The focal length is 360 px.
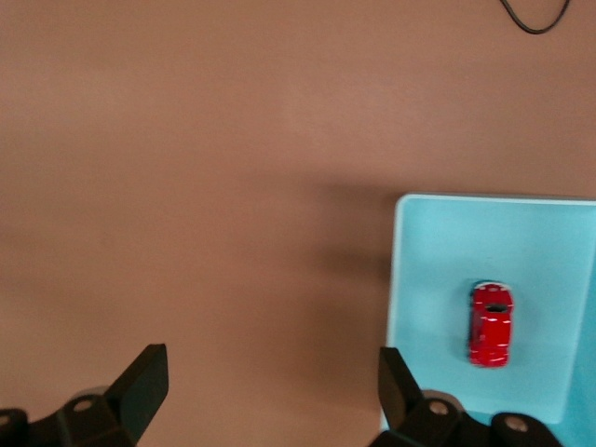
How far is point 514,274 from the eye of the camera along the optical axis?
1.444 ft

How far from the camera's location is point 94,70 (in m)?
0.515

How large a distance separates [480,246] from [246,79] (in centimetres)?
36.4

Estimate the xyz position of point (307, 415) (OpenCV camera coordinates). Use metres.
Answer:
(0.012, 0.296, 0.556)

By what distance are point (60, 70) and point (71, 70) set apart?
18mm

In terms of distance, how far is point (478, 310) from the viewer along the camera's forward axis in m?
0.435

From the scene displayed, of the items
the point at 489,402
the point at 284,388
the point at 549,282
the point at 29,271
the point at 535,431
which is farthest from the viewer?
the point at 29,271

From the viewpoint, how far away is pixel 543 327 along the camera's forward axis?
17.52 inches

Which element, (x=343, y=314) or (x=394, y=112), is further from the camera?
(x=343, y=314)

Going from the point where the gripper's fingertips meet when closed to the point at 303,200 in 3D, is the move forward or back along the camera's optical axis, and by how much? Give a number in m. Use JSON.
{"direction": "forward", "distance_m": 0.320}

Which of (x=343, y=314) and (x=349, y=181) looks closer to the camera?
(x=349, y=181)

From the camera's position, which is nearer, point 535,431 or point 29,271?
point 535,431

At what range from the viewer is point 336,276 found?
0.496 metres

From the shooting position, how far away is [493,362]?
43.8 centimetres

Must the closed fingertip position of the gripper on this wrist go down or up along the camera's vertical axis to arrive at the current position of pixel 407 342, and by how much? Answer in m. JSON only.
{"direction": "down", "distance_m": 0.101}

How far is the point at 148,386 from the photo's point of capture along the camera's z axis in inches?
5.16

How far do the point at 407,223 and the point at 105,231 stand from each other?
46.1 centimetres

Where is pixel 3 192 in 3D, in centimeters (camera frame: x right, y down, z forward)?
(-50.3, -5.5, 60.4)

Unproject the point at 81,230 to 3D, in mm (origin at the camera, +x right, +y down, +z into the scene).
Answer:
(-356, 9, 582)

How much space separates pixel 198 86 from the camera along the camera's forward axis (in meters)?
0.484

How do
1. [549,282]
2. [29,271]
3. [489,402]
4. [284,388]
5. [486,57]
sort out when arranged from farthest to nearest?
1. [29,271]
2. [284,388]
3. [489,402]
4. [549,282]
5. [486,57]

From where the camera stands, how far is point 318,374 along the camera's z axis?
536 mm

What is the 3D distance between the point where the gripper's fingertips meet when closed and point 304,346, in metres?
0.386

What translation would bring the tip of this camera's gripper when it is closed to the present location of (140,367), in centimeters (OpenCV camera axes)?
(-4.7, -0.8, -3.5)

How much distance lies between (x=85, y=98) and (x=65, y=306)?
35.8 cm

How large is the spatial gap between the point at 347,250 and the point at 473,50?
27.8 centimetres

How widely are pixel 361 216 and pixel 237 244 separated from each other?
0.183m
